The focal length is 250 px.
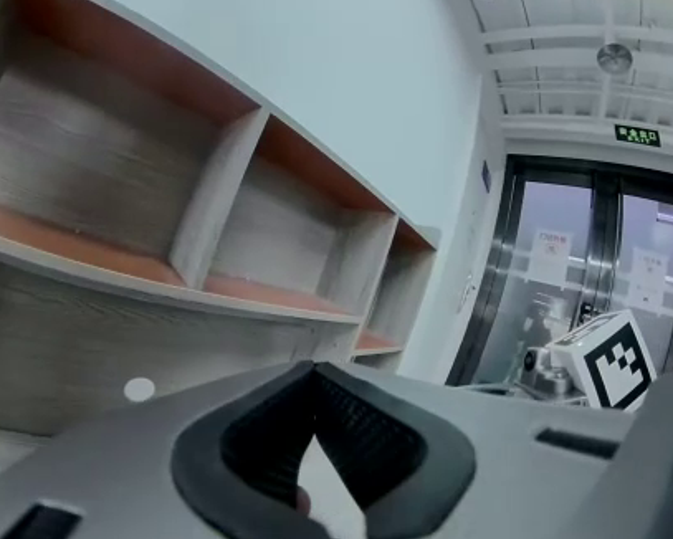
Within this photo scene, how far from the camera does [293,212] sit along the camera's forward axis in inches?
17.49

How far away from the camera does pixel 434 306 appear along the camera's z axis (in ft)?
4.220

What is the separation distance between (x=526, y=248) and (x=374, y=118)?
83.73 inches

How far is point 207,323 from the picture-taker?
14.82 inches

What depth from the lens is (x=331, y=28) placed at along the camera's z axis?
37.2 cm

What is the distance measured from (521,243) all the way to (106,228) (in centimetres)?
260.3

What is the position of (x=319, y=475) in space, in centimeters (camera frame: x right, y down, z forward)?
(-2.6, 42.7, 44.1)

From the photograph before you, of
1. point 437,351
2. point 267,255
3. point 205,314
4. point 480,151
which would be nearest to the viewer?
point 205,314

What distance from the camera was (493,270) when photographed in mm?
2043

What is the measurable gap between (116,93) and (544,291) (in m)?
2.636

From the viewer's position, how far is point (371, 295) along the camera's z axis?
0.460 metres

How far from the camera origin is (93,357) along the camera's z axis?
0.828ft

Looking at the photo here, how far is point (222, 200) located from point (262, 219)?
180 millimetres

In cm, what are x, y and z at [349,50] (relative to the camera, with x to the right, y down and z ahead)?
(3.8, -46.9, 42.1)

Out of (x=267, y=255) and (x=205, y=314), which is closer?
(x=205, y=314)

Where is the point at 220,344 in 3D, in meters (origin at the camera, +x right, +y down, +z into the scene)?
(-0.201, 0.136, 0.405)

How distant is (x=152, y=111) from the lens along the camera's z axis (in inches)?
9.04

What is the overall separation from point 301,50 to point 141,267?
43.8 cm

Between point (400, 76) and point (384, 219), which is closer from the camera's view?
point (384, 219)

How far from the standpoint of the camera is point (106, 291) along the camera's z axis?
0.248 metres

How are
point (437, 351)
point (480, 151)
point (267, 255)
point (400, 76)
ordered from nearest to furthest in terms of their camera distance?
1. point (267, 255)
2. point (400, 76)
3. point (480, 151)
4. point (437, 351)

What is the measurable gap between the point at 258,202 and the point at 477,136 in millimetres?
1472

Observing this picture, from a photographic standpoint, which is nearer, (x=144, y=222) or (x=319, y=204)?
(x=144, y=222)
